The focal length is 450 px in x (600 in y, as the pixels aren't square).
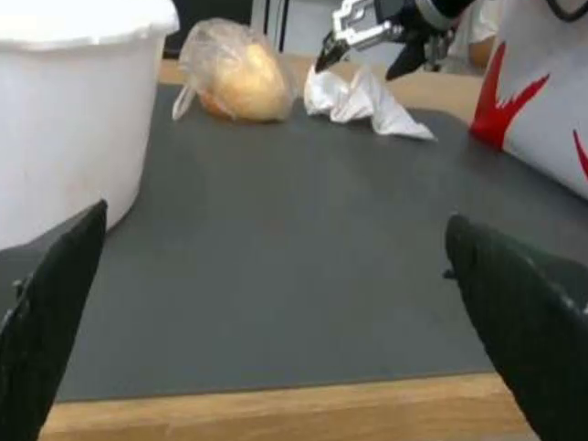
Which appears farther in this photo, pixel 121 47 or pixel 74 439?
pixel 121 47

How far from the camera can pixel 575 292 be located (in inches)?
3.72

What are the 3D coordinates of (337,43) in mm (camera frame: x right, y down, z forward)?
(44, -140, 477)

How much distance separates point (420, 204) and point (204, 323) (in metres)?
0.216

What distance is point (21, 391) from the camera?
0.255 ft

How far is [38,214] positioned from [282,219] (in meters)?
0.153

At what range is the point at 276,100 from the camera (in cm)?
44.5

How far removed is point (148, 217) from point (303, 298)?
10.4 centimetres

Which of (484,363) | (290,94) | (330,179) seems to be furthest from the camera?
(290,94)

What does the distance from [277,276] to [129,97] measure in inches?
4.13

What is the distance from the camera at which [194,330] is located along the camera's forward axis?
0.198 meters

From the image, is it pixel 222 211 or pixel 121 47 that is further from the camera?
pixel 222 211

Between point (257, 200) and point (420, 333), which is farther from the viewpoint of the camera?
point (257, 200)

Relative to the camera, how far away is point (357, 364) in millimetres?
205

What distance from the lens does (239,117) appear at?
1.435 feet

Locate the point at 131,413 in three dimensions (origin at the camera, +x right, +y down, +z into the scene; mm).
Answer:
(-61, 54, 159)

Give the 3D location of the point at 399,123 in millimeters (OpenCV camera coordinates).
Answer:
(113, -79, 500)

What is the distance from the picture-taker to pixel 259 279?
23.9cm

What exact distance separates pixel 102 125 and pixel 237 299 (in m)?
0.091

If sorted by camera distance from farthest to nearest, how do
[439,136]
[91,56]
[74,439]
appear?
[439,136] > [91,56] > [74,439]

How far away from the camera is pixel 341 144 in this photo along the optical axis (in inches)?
17.35

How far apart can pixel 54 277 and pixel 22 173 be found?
0.109m

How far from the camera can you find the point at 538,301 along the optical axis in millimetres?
98
